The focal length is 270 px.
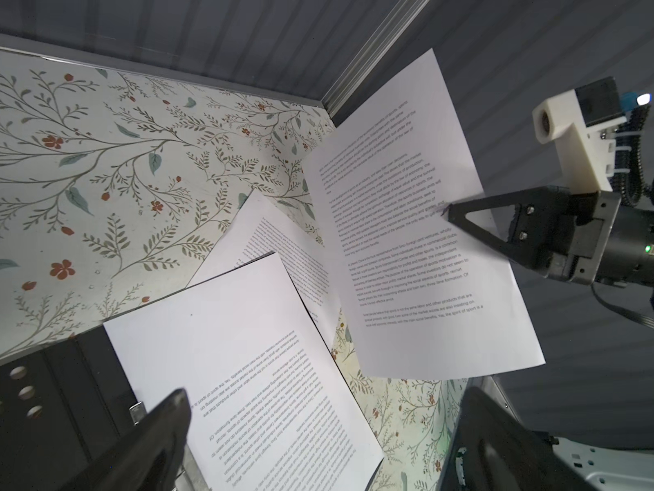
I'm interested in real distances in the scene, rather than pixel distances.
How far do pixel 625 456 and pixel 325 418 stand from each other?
374mm

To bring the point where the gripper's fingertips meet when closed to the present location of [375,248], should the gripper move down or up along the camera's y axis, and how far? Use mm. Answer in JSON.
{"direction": "up", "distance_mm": 48}

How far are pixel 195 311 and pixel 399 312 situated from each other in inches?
8.79

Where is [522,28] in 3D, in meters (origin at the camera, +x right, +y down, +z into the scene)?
(0.368, -0.381, 0.518)

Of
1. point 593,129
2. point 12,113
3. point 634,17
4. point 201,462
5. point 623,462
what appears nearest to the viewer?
point 593,129

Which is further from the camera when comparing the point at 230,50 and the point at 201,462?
the point at 230,50

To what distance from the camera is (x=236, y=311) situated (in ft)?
1.075

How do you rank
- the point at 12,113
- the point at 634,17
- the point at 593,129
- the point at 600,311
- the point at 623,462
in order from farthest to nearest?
the point at 600,311 > the point at 634,17 > the point at 623,462 > the point at 12,113 > the point at 593,129

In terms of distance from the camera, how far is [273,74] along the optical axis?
59.2cm

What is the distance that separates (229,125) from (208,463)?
43.4 centimetres

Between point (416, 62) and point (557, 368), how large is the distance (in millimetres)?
703

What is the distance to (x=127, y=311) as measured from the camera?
261mm

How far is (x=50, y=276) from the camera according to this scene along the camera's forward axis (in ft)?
0.770

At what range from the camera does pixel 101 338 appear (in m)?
0.237

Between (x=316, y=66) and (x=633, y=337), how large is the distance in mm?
841

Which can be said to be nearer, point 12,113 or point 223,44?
point 12,113

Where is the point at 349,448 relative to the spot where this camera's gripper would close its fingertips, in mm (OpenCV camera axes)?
(30, 190, 255)

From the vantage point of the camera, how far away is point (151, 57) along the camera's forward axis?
424 mm

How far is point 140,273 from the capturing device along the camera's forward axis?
0.923ft

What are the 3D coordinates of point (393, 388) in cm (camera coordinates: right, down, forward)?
(10.8, 21.8, 44.8)

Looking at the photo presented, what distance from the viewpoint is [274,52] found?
545mm

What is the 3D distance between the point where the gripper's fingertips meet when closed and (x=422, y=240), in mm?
223

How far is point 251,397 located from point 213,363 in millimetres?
54

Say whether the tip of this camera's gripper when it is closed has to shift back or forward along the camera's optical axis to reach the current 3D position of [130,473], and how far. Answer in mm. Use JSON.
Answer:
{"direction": "back", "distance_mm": 28}

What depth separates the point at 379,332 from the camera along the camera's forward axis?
32.5 cm

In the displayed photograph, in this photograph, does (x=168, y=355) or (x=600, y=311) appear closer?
(x=168, y=355)

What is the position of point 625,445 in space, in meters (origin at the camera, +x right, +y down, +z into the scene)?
(0.634, 0.396, 0.585)
